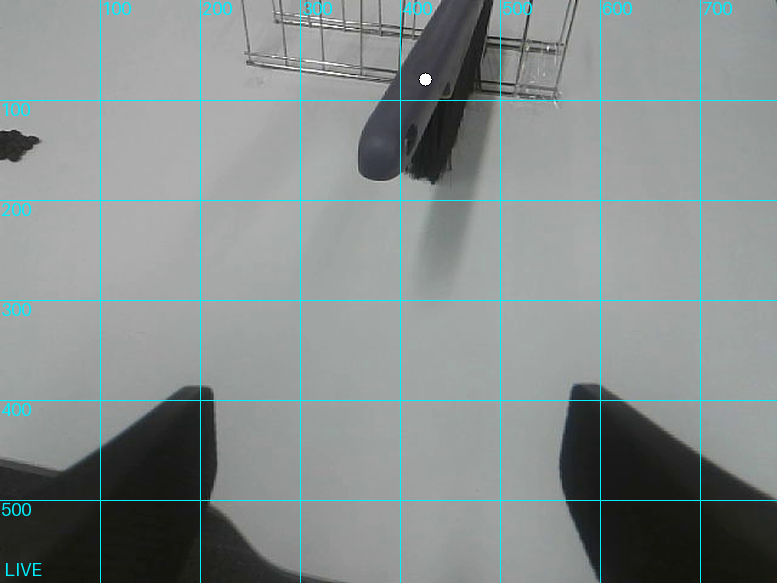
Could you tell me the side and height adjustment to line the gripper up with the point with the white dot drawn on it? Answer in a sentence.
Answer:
It needs 28 mm right and 49 mm up.
